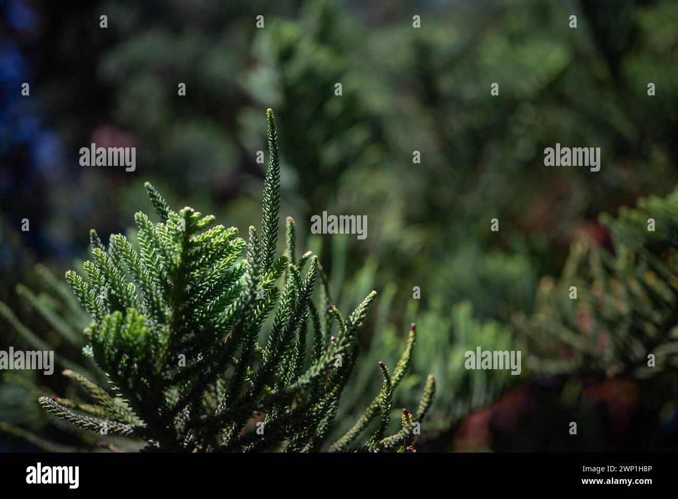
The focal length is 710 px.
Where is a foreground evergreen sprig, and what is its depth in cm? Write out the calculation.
Position in the image: (216, 342)
Opposite edges: (67, 277), (427, 410)
Span in the image = √((427 − 67)² + (410 − 277)²) = 384 px
Real span ≈ 25.0 cm
Depth = focal length × real span / span in the image = 710 × 25.0 / 384 = 46.2 cm
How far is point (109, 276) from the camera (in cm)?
46.6
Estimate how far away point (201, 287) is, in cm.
46.1
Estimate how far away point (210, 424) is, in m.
0.457
